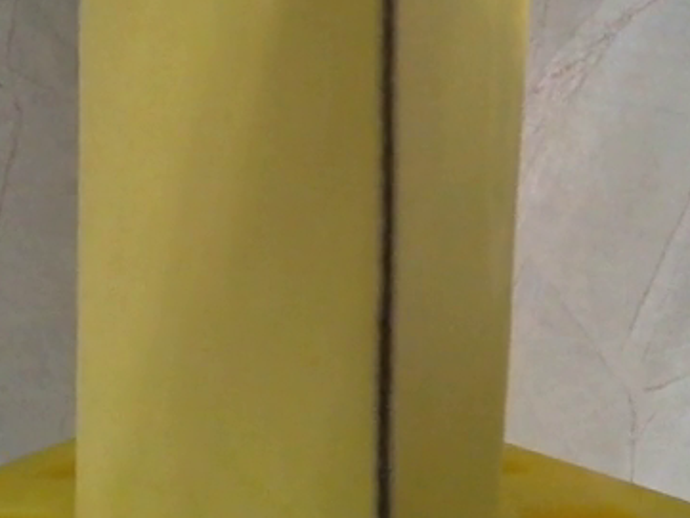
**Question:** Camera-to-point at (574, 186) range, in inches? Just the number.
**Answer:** 8.2

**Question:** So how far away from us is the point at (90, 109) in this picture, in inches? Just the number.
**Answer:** 2.3

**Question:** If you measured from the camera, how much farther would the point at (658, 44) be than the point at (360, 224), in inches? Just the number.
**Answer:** 6.1

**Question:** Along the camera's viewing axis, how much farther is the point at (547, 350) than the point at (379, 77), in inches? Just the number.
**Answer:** 6.2

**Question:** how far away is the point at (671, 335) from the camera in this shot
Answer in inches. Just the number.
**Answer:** 8.8

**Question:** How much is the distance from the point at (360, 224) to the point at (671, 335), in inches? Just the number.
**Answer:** 7.5

